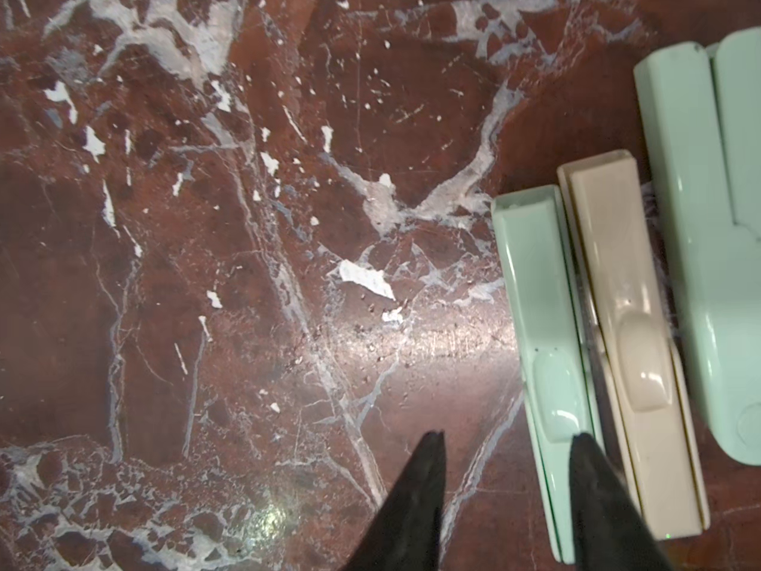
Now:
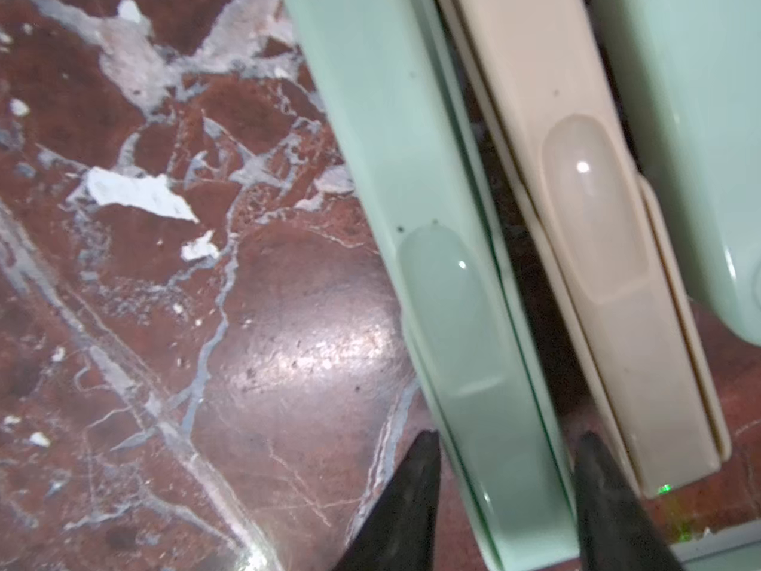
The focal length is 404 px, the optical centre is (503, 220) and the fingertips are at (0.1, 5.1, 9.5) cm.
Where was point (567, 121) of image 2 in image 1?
[633, 314]
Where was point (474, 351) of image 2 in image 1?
[566, 424]
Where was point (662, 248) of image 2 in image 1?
[679, 390]
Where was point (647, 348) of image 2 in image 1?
[661, 447]
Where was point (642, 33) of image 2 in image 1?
[686, 263]
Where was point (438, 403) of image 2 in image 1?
[536, 453]
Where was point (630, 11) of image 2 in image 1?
[680, 249]
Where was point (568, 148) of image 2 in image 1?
[632, 327]
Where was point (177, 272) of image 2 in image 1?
[376, 327]
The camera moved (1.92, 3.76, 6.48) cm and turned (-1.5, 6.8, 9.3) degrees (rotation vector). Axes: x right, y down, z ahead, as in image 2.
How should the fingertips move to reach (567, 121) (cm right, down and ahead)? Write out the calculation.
In image 1: (633, 314)
Lens distortion: small, but non-square pixels can throw off triangulation
Depth by eye ≈ 7.8 cm
Right of the camera = (x - centre x) × depth / focal length = (567 - 503) × 7.8 / 404 = 1.2 cm
Down from the camera = (y - centre y) × depth / focal length = (121 - 220) × 7.8 / 404 = -1.9 cm
Offset = (right, down, depth) - fingertips = (1.2, -1.9, 7.8) - (0.1, 5.1, 9.5) = (1.1, -7.0, -1.7) cm
Between the fingers? no
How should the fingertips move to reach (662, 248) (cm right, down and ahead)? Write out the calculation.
In image 1: (679, 390)
Lens distortion: small, but non-square pixels can throw off triangulation
Depth by eye ≈ 8.8 cm
Right of the camera = (x - centre x) × depth / focal length = (662 - 503) × 8.8 / 404 = 3.5 cm
Down from the camera = (y - centre y) × depth / focal length = (248 - 220) × 8.8 / 404 = 0.6 cm
Offset = (right, down, depth) - fingertips = (3.5, 0.6, 8.8) - (0.1, 5.1, 9.5) = (3.4, -4.5, -0.7) cm
Between the fingers? no
